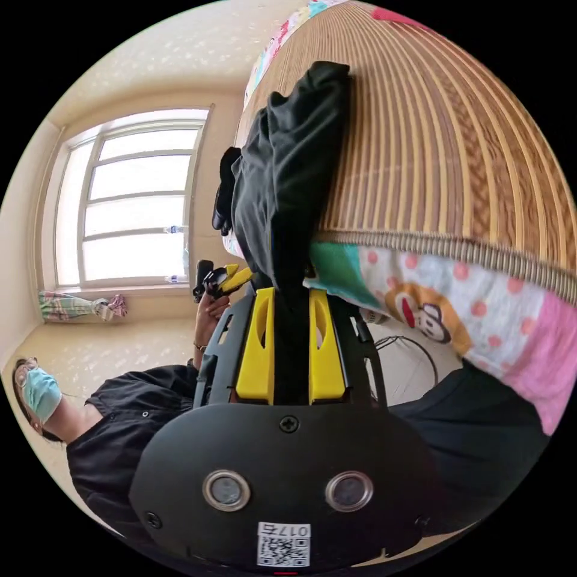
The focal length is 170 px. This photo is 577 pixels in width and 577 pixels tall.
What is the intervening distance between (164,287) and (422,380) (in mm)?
2128

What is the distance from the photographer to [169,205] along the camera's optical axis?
134.9 centimetres

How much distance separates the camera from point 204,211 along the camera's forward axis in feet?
4.481

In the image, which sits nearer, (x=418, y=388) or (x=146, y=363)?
(x=418, y=388)

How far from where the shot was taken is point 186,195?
51.91 inches

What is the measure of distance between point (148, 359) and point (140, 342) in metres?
0.280

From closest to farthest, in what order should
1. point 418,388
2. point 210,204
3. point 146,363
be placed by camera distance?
point 418,388
point 146,363
point 210,204

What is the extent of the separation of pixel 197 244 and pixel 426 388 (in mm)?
1995

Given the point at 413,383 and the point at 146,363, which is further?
the point at 146,363

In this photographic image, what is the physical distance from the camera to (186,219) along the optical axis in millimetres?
1376

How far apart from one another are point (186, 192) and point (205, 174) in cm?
28.1

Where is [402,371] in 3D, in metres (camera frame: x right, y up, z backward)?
(0.585, -0.389, -0.687)

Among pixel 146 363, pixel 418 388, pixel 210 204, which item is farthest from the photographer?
pixel 210 204

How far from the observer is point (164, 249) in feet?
4.794

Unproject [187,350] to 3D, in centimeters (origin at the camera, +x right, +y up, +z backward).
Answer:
(-79.8, -44.4, -115.5)

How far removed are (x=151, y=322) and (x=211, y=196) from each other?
1413 millimetres

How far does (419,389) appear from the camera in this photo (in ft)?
1.924

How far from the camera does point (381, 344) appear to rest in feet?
2.654

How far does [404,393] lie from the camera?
0.663 m

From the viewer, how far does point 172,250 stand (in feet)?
4.905

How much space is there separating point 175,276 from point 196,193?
845 mm

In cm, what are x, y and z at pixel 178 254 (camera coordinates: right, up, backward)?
(-116.2, 42.3, -152.4)
